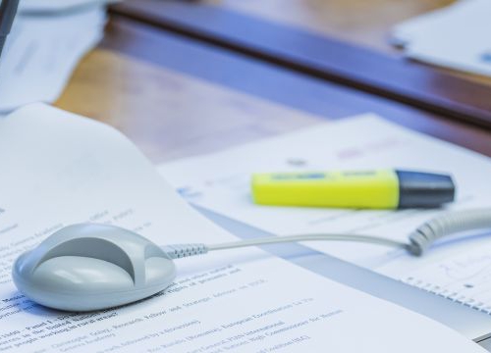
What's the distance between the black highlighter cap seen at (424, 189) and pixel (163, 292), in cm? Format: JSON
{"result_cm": 17.4}

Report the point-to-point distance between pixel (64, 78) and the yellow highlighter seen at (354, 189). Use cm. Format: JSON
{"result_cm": 25.3}

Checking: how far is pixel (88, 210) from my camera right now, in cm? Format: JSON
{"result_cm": 69.2}

